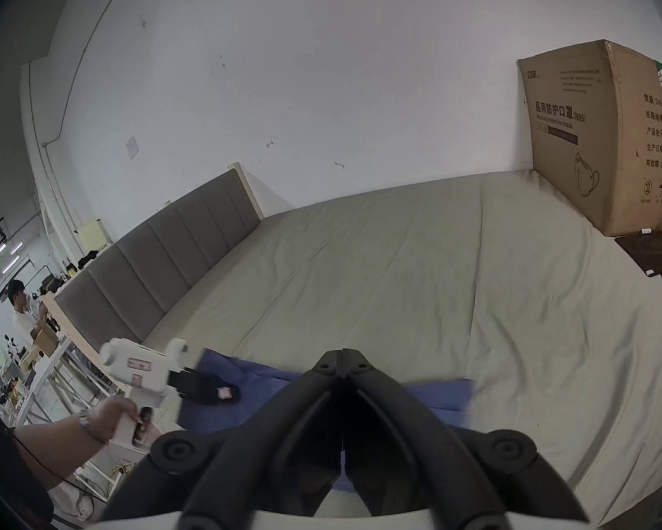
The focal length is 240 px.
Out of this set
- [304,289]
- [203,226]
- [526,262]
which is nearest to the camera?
[526,262]

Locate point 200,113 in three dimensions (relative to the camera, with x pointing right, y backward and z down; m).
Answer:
(-0.810, -1.114, -0.905)

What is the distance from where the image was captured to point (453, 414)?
25.8cm

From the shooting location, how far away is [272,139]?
3.665 ft

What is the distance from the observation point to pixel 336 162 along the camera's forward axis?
43.25 inches

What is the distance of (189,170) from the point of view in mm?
1399

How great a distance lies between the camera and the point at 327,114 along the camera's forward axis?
3.154ft

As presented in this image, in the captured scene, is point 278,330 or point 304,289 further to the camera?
point 304,289

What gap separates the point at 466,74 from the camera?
653 millimetres

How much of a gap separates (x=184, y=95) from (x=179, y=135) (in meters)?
0.28

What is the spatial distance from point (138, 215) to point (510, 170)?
3.10 metres

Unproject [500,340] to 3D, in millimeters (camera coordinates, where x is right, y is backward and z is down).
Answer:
(273, -311, 126)

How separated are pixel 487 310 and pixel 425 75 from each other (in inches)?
36.94

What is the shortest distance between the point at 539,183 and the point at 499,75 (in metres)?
0.48

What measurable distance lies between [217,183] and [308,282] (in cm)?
85.3

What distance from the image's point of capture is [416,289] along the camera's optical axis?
48.0cm

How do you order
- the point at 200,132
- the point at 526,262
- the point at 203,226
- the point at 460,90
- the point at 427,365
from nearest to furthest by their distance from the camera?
the point at 427,365 → the point at 526,262 → the point at 460,90 → the point at 203,226 → the point at 200,132

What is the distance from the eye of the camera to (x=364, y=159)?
1.05 m

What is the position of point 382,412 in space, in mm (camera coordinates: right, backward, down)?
(16, -67, 48)

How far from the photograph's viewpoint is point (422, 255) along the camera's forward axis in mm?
566

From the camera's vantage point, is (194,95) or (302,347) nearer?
(302,347)

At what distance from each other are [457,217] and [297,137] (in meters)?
0.86

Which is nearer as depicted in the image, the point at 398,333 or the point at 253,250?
the point at 398,333
